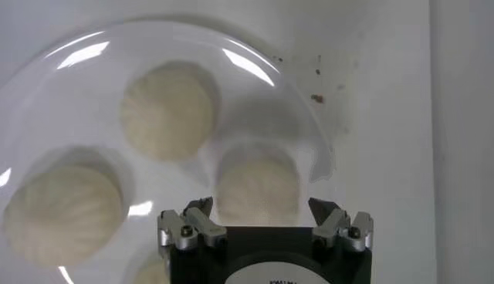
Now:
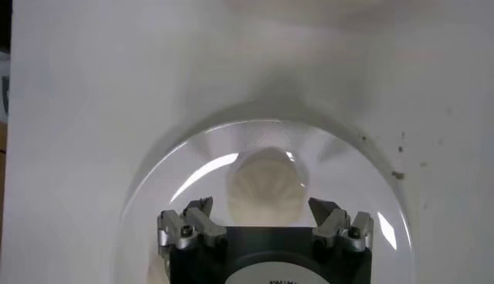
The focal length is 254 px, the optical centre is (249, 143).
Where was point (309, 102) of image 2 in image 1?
[218, 19]
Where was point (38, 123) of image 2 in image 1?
out of view
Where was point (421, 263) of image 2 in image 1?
[347, 191]
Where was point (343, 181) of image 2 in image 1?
[259, 103]
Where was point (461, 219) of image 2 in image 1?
[381, 143]
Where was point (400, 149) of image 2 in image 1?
[317, 71]
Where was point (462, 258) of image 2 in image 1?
[385, 183]
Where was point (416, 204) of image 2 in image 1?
[338, 129]
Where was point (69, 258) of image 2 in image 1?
out of view
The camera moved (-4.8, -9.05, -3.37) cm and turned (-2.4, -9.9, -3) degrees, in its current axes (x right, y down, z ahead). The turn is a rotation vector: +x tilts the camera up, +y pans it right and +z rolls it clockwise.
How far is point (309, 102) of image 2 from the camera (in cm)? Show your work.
In image 1: (218, 19)
Lens distortion: small
Corrected for the turn = (218, 19) rotated by (2.4, 9.9, 3) degrees = (269, 6)
Disparity in y = 6 - 102 = -96 px
Pixels from centre = 6 - 143 = -137 px
Depth = (focal length × move down - pixels from centre × move ahead) / disparity = (254 × (-9.05) - (-137) × (-3.37)) / (-96) = (-2298.7 - 461.69) / (-96) = -2760.39 / (-96) = 28.8 cm
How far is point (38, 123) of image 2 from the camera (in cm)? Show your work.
In image 1: out of view, so can't triangulate
Depth by eye ≈ 28.4 cm
